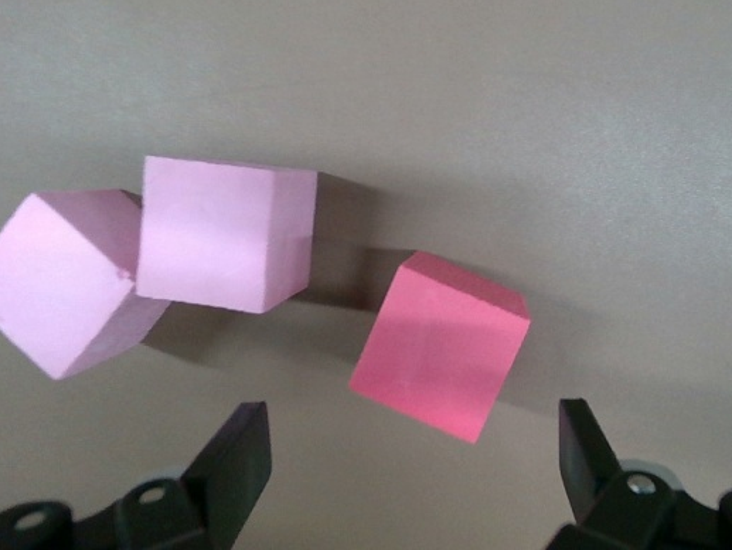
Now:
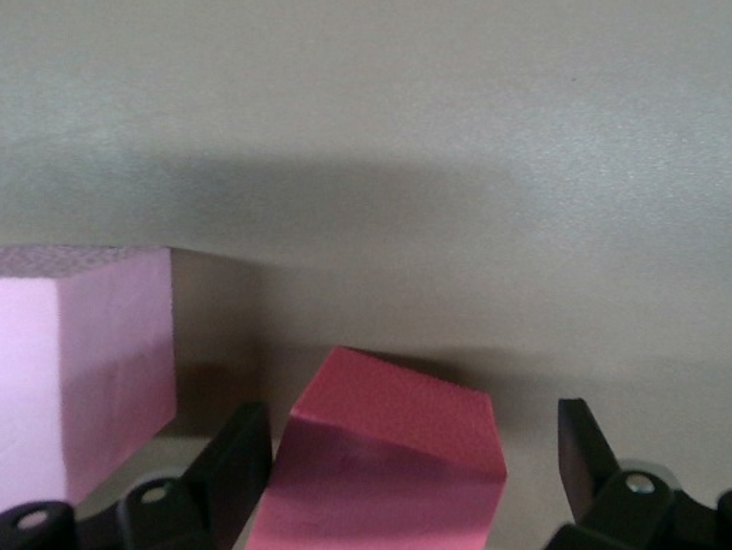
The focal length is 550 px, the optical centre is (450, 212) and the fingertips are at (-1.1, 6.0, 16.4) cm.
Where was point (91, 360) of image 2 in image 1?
[280, 228]
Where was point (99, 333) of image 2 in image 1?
[284, 213]
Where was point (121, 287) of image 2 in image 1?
[295, 187]
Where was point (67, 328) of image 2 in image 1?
[274, 202]
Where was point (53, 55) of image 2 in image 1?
[255, 33]
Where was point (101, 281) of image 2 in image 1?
[289, 180]
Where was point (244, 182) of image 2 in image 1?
[371, 132]
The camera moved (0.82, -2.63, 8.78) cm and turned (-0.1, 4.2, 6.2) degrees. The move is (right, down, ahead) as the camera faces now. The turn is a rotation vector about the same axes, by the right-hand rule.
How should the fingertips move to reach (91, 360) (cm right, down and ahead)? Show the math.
In image 1: (280, 228)
Lens distortion: small
Corrected for the turn = (280, 228) rotated by (0.1, -4.2, -6.2) degrees = (238, 248)
Disparity in x = 238 - 91 = 147 px
Pixels from centre = 238 - 450 = -212 px
Depth = (focal length * move right - pixels from centre * move ahead) / disparity = (550 * 0.82 - (-212) * 8.78) / 147 = (451 - (-1861.36)) / 147 = 2312.36 / 147 = 15.7 cm
Right of the camera ≈ -10.4 cm
Down from the camera ≈ 4.3 cm
Offset = (right, down, depth) - fingertips = (-10.4, 4.3, 15.7) - (-1.1, 6.0, 16.4) = (-9.3, -1.7, -0.7) cm
Between the fingers? no
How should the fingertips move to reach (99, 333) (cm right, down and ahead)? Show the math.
In image 1: (284, 213)
Lens distortion: small
Corrected for the turn = (284, 213) rotated by (0.1, -4.2, -6.2) degrees = (240, 233)
Disparity in x = 240 - 99 = 141 px
Pixels from centre = 240 - 450 = -210 px
Depth = (focal length * move right - pixels from centre * move ahead) / disparity = (550 * 0.82 - (-210) * 8.78) / 141 = (451 - (-1843.8)) / 141 = 2294.8 / 141 = 16.3 cm
Right of the camera ≈ -10.6 cm
Down from the camera ≈ 3.6 cm
Offset = (right, down, depth) - fingertips = (-10.6, 3.6, 16.3) - (-1.1, 6.0, 16.4) = (-9.5, -2.4, -0.1) cm
Between the fingers? no
